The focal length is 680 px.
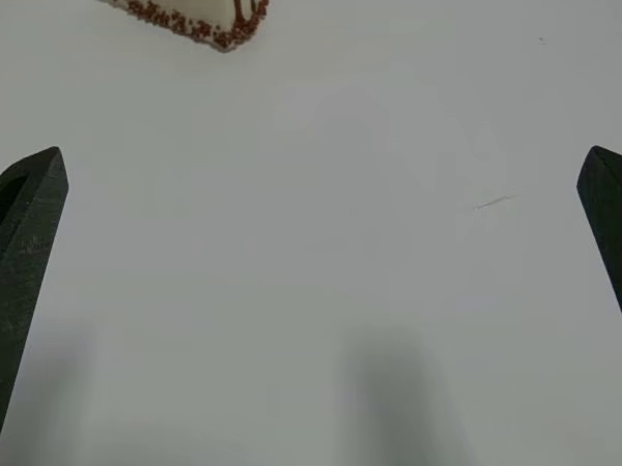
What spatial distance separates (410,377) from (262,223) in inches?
3.14

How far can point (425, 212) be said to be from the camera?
0.262 metres

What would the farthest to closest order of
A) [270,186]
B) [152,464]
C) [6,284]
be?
[270,186]
[152,464]
[6,284]

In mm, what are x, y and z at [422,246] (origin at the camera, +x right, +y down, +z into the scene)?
(40, 5, 250)

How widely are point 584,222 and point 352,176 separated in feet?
0.292

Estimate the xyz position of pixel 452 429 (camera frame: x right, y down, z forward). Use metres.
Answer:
(0.040, 0.056, 0.201)

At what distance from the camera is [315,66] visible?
329mm

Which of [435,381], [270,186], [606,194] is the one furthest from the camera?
[270,186]

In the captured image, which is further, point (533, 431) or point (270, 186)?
point (270, 186)

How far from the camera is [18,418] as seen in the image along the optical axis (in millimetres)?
192

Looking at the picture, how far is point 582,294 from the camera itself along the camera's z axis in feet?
0.783

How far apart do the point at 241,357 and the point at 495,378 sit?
7.8 centimetres

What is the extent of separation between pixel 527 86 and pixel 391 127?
76mm

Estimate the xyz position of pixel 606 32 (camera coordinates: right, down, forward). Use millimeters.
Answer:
(157, -107, 366)

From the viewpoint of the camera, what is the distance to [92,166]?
0.271 meters

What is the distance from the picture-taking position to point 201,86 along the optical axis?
31.3 centimetres

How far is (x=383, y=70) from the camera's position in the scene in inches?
12.95

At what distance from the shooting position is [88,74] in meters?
0.316

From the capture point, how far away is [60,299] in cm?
22.3

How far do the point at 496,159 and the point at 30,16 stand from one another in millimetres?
253

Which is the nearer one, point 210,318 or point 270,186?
point 210,318

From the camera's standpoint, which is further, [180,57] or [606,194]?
[180,57]

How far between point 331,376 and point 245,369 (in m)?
0.026
